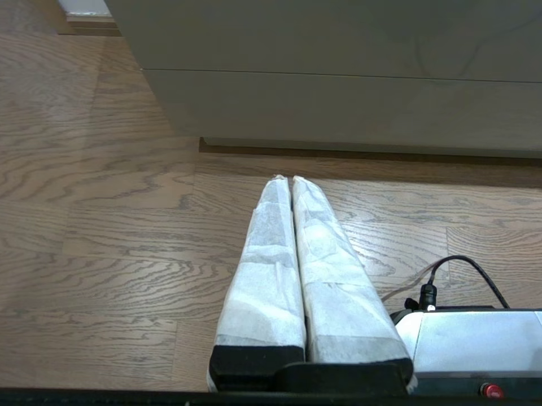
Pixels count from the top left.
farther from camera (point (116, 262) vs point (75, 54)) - point (75, 54)
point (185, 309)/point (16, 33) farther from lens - point (16, 33)
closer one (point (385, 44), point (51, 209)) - point (385, 44)
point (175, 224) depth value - 88.0 cm
